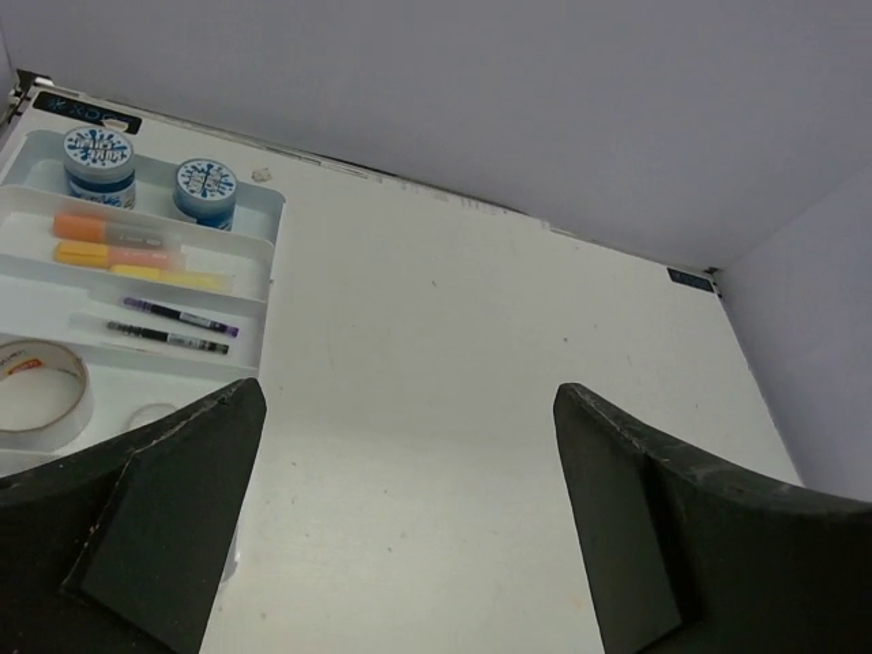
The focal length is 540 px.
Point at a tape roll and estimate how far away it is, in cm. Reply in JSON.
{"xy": [47, 401], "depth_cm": 45.5}
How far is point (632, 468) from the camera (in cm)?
9.3
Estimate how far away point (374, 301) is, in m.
0.66
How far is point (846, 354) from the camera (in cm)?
82.5
